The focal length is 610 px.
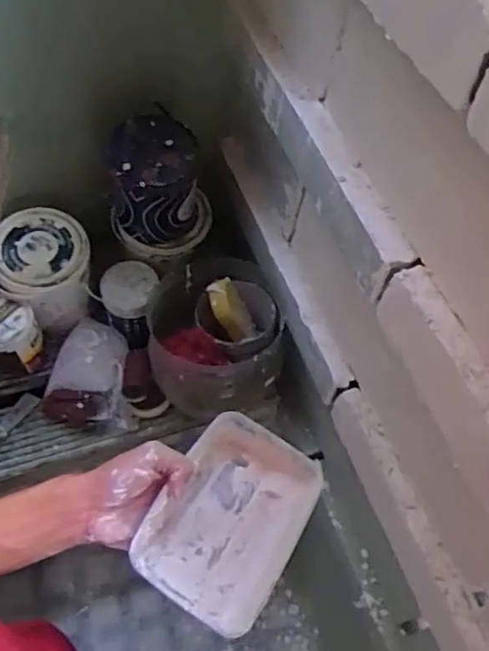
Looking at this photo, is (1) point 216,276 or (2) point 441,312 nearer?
(2) point 441,312

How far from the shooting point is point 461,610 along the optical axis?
748 mm

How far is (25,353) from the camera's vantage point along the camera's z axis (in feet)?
3.47

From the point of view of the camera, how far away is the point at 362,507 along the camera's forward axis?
3.555ft

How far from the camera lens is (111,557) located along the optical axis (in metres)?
1.46

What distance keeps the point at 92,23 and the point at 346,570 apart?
1.26 m

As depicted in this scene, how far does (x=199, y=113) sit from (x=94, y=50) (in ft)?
0.72

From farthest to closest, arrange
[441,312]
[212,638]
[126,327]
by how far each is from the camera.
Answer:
[212,638]
[126,327]
[441,312]

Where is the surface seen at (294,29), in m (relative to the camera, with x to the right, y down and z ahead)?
(0.074, -0.435, 0.906)

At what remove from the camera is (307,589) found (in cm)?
145.2

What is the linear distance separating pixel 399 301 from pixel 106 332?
1.998 feet

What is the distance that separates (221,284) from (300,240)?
6.06 inches

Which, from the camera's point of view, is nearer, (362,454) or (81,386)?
(362,454)

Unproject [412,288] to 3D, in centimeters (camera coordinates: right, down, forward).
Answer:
(18.5, -4.1, 67.6)

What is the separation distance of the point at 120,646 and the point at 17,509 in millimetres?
1068

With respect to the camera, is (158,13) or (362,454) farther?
(158,13)

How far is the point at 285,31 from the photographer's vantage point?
91.1 cm

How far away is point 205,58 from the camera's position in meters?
1.08

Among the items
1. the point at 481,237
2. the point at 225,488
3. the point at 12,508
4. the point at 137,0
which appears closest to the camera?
the point at 12,508

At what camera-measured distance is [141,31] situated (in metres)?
1.08

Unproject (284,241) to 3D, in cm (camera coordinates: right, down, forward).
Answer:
(6.8, -14.4, 104.4)

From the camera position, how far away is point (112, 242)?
1.25 m

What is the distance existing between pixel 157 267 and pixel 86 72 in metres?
0.41
